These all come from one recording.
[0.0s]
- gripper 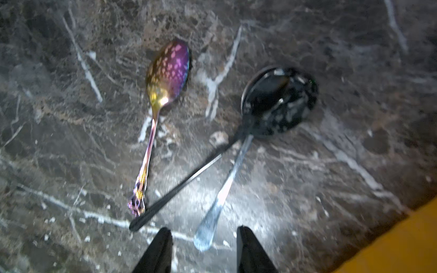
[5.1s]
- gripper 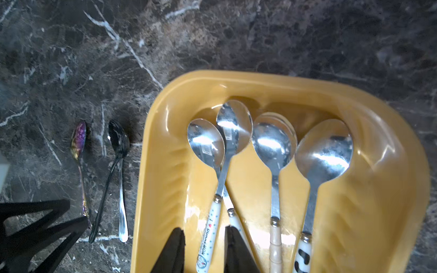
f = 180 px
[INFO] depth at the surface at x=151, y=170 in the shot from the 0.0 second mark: 0.171 m
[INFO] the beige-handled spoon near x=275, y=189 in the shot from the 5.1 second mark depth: 0.169 m
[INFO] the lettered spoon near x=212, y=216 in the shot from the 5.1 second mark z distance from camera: 0.187 m
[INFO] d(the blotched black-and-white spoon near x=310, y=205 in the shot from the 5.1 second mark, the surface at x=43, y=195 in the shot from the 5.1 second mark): 0.443 m
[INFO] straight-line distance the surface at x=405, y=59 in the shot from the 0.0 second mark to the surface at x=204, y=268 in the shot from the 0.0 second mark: 0.224 m
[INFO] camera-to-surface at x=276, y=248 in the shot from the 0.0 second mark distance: 0.163 m
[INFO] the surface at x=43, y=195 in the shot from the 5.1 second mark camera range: 0.311 m
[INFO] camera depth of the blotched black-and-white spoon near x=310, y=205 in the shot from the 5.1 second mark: 0.164 m
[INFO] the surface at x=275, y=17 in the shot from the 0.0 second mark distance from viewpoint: 0.132 m
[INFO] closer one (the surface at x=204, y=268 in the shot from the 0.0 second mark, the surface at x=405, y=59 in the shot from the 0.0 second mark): the surface at x=405, y=59 in the shot from the 0.0 second mark
